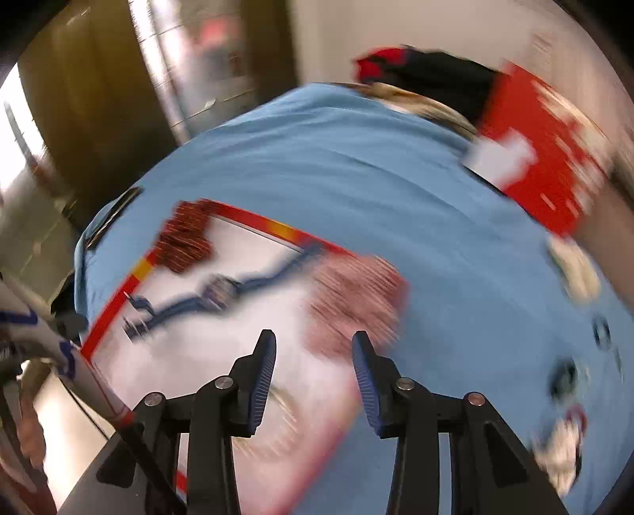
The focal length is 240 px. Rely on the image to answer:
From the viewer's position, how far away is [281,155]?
0.375m

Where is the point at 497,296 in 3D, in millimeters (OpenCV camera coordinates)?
(205, 27, 213)

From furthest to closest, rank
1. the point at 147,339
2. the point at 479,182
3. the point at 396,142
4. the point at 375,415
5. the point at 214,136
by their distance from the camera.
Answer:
the point at 214,136
the point at 396,142
the point at 479,182
the point at 147,339
the point at 375,415

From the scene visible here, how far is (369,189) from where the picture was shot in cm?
31.3

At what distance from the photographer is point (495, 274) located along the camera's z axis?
231 millimetres

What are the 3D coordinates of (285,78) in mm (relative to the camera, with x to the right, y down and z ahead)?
(-119, -830, 788)

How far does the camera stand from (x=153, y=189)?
368 mm

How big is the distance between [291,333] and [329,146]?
32.9 centimetres

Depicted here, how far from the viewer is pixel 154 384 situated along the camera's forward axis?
0.603 feet

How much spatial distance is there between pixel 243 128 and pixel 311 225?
0.335 metres

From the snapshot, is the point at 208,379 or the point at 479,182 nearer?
the point at 208,379

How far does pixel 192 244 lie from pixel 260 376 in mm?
203

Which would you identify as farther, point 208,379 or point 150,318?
point 150,318

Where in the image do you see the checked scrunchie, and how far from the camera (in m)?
[353,301], 0.188 m

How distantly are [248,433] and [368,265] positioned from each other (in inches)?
6.32

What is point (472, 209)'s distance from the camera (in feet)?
0.942

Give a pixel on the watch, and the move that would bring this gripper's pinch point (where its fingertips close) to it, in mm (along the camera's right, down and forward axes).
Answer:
[218, 295], offset (-92, -14, 92)

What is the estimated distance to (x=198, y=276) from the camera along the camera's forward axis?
250 mm

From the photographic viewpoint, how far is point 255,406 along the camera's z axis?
73 mm
